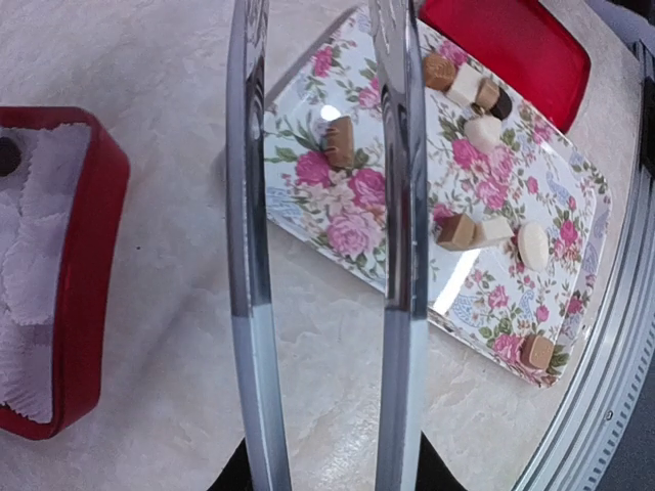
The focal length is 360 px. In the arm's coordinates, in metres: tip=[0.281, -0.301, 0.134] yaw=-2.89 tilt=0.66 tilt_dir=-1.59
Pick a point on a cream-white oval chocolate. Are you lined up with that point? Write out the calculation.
Cream-white oval chocolate: pixel (533, 239)
Going straight down, the gripper lands at: (292, 363)
Gap right in the picture ≈ 0.179 m
Gap up in the picture ≈ 0.077 m
Picture right, in the arm's axes = (cos(yaw), sin(yaw)) = (cos(-2.89), sin(-2.89)) = (-0.969, -0.249)
Picture up, in the arm's axes = (-sin(yaw), cos(yaw)) = (0.249, -0.969)
Move = gap right × picture right + gap up × picture up = 0.179 × (-0.969, -0.249) + 0.077 × (0.249, -0.969) = (-0.154, -0.119) m
Target = tip + move = (0.281, -0.301) + (-0.154, -0.119) = (0.127, -0.420) m
Distance to move = √((-0.154)² + (-0.119)²) = 0.195 m
Lined up (within 0.02 m)? 0.195 ≥ 0.02, so no
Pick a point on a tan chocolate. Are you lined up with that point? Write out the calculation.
Tan chocolate: pixel (537, 348)
Going straight down, the gripper lands at: (292, 363)
Gap right in the picture ≈ 0.185 m
Gap up in the picture ≈ -0.006 m (measured parallel to the ground, though from here the point appears above the landing spot)
Picture right, in the arm's axes = (cos(yaw), sin(yaw)) = (cos(-2.89), sin(-2.89)) = (-0.969, -0.249)
Picture up, in the arm's axes = (-sin(yaw), cos(yaw)) = (0.249, -0.969)
Move = gap right × picture right + gap up × picture up = 0.185 × (-0.969, -0.249) + (-0.006) × (0.249, -0.969) = (-0.181, -0.040) m
Target = tip + move = (0.281, -0.301) + (-0.181, -0.040) = (0.100, -0.341) m
Distance to move = √((-0.181)² + (-0.040)²) = 0.185 m
Lined up (within 0.02 m)? 0.185 ≥ 0.02, so no
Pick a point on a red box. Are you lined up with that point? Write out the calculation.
Red box: pixel (87, 256)
Going straight down, the gripper lands at: (292, 363)
Gap right in the picture ≈ -0.116 m
Gap up in the picture ≈ 0.061 m
Picture right, in the arm's axes = (cos(yaw), sin(yaw)) = (cos(-2.89), sin(-2.89)) = (-0.969, -0.249)
Picture up, in the arm's axes = (-sin(yaw), cos(yaw)) = (0.249, -0.969)
Move = gap right × picture right + gap up × picture up = -0.116 × (-0.969, -0.249) + 0.061 × (0.249, -0.969) = (0.128, -0.030) m
Target = tip + move = (0.281, -0.301) + (0.128, -0.030) = (0.409, -0.331) m
Distance to move = √(0.128² + (-0.030)²) = 0.131 m
Lined up (within 0.02 m)? 0.131 ≥ 0.02, so no
